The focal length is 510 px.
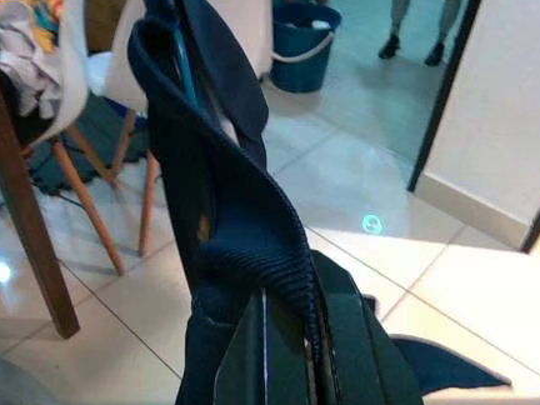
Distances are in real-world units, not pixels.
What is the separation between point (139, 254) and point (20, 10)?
0.655 metres

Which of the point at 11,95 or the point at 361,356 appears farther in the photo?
the point at 11,95

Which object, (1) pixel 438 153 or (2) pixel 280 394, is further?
(1) pixel 438 153

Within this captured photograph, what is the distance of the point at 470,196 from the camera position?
4.417 ft

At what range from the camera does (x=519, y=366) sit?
1.020 meters

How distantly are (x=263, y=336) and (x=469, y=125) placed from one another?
1.287 metres

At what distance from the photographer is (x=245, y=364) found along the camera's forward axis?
0.250 ft

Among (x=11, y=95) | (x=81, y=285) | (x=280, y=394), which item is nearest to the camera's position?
(x=280, y=394)

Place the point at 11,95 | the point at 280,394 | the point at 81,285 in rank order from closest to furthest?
the point at 280,394, the point at 11,95, the point at 81,285

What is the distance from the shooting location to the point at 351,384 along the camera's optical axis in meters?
0.072

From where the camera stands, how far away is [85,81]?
1037mm

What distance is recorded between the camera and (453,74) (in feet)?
3.920

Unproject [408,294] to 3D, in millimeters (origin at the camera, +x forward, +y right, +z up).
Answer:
(1156, 317, -210)

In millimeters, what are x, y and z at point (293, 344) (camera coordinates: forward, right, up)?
(79, 4, -22)

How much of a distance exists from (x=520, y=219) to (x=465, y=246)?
16.5 cm

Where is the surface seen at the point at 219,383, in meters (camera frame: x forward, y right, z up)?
(0.077, -0.008, -0.028)

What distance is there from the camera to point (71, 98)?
99.2 cm

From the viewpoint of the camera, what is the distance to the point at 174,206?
145 millimetres

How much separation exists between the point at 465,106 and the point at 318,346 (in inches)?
49.80

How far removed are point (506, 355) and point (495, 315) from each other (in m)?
0.100

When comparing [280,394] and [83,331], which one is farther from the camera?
[83,331]

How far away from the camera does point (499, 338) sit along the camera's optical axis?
3.508ft
